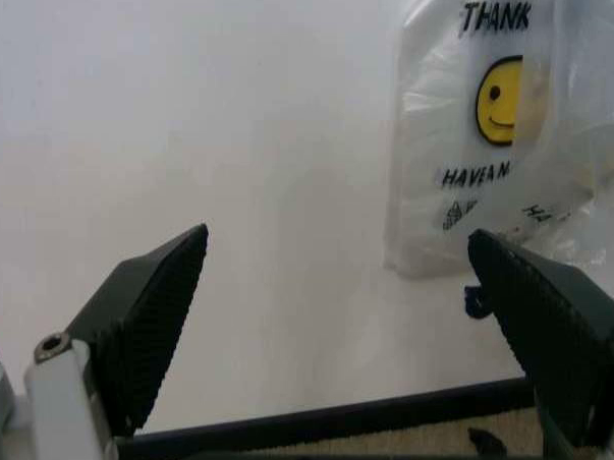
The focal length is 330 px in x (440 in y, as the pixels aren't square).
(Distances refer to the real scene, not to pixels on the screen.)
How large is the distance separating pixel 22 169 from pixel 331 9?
17.23 inches

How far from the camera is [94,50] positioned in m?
0.409

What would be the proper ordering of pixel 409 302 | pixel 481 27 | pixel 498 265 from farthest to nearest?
1. pixel 409 302
2. pixel 481 27
3. pixel 498 265

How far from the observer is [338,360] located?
1.790 ft

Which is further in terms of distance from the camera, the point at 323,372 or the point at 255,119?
the point at 323,372

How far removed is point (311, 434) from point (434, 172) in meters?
0.390

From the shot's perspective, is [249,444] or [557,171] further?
[249,444]

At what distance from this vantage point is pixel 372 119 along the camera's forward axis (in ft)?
1.453

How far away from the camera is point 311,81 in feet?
1.404

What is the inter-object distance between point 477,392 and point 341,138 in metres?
0.419

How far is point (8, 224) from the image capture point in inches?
18.25

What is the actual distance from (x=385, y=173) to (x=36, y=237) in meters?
0.502

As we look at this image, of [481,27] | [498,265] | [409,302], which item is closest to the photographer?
[498,265]

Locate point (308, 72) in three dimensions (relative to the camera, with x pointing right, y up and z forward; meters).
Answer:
(0.002, 0.151, 0.425)

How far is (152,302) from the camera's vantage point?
8.5 cm

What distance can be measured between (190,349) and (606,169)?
2.120 feet

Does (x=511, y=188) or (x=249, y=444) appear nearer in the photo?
(x=511, y=188)

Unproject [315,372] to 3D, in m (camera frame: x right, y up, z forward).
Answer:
(0.015, -0.180, 0.550)

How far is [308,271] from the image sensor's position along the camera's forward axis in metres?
0.499

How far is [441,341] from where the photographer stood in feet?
1.789

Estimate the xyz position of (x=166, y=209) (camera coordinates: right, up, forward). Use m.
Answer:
(-0.197, 0.022, 0.465)

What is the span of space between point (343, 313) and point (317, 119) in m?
0.230

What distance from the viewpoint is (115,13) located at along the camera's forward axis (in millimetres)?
399
